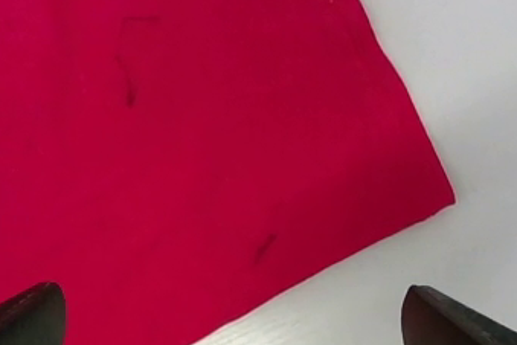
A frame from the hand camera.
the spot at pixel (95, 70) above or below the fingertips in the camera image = above
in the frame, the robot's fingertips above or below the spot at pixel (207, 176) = below
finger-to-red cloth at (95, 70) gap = 23.3 cm
